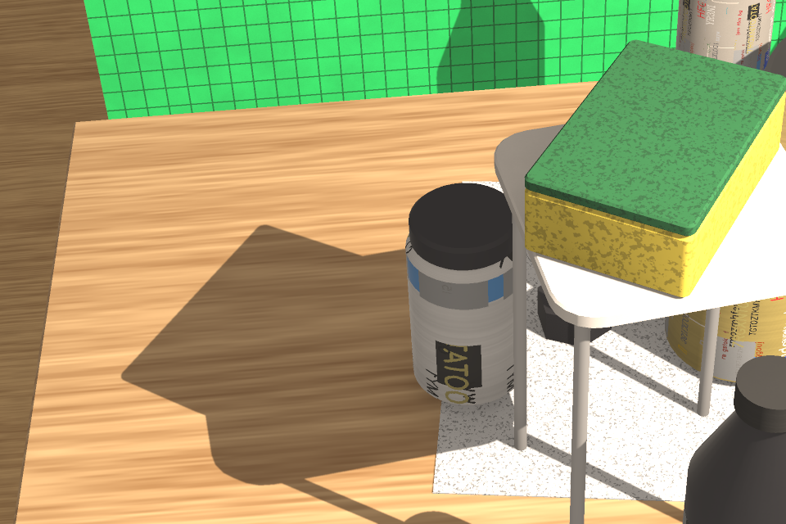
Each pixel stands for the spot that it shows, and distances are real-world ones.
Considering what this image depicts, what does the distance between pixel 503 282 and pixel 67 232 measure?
32.7 centimetres

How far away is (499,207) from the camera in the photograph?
0.849m

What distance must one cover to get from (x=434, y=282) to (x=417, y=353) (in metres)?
0.065

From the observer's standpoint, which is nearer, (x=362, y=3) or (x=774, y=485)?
(x=774, y=485)

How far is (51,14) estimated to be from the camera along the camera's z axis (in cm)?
294.7

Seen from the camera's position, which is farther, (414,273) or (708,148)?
(414,273)

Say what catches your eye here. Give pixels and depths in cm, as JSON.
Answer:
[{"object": "jar", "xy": [462, 293], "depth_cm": 84.0}]

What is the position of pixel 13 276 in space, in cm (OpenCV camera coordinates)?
(-55.7, 2.1, 240.5)

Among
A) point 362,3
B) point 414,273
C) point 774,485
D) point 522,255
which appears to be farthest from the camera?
point 362,3

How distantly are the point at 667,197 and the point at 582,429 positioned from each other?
121 mm

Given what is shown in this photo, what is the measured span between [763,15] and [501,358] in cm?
30.1

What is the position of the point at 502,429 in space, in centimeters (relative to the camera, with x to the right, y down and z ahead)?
(5.9, 9.1, 88.7)

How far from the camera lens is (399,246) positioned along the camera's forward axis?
3.310ft

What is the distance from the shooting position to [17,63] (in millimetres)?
2832

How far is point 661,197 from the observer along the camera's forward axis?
0.652 m

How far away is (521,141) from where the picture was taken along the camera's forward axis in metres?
0.750

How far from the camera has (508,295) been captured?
853 millimetres

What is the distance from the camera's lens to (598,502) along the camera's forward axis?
0.846 m
